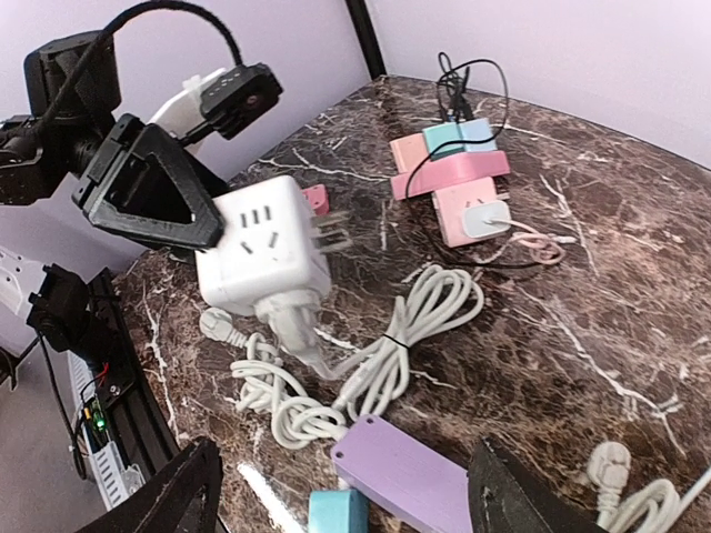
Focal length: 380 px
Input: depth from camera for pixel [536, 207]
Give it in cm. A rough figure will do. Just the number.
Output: 41
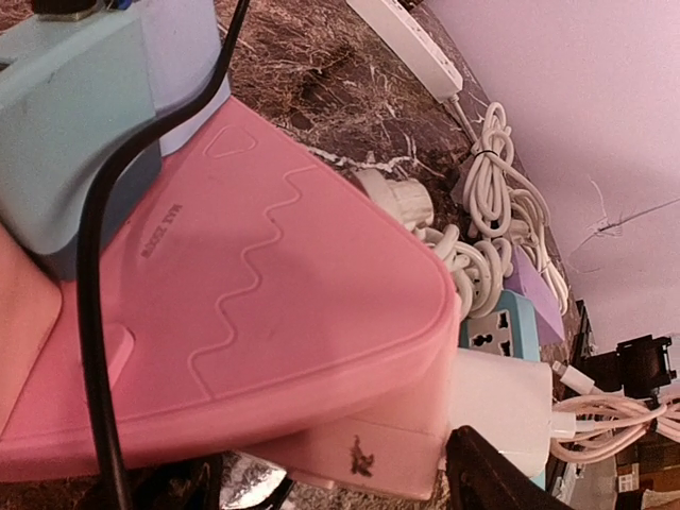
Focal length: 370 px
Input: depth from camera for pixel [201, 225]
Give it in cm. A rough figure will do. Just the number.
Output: 8
